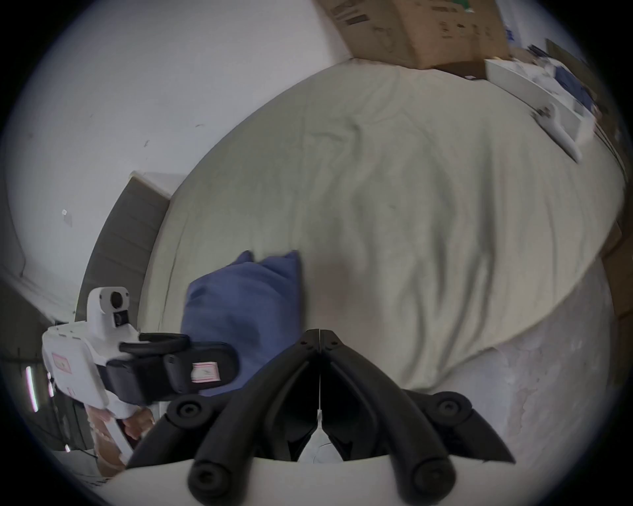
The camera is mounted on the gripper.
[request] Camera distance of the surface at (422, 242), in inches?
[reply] roughly 7.0 inches
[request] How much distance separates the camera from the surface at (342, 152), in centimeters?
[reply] roughly 28.9 centimeters
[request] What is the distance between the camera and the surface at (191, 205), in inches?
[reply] roughly 24.1 inches
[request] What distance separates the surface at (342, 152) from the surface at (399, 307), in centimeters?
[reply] roughly 25.8 centimeters
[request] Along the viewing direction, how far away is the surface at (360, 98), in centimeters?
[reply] roughly 35.0 centimeters
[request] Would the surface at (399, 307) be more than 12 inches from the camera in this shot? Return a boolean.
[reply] false
